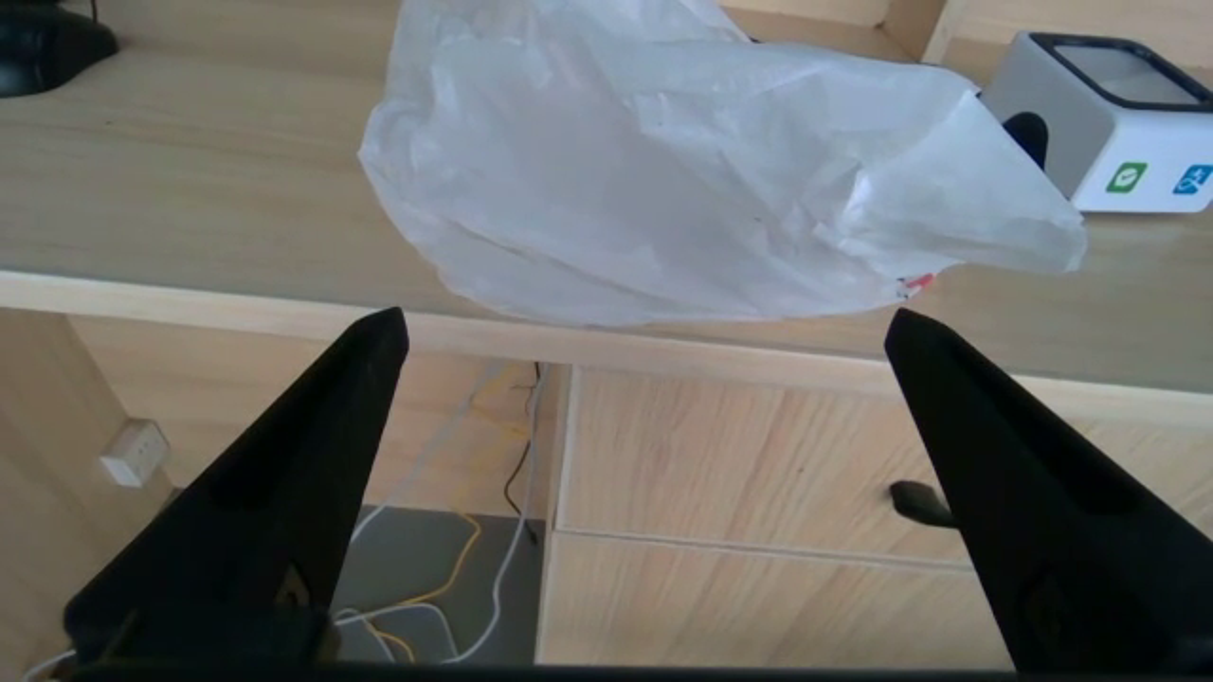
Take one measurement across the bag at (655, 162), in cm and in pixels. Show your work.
Actual span ≈ 18.2 cm
Edge pixels: (364, 162), (1031, 162)
Span in the image = 1031 - 364 = 667 px
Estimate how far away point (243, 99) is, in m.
0.366
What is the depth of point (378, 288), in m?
0.248
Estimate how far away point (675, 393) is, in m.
0.277
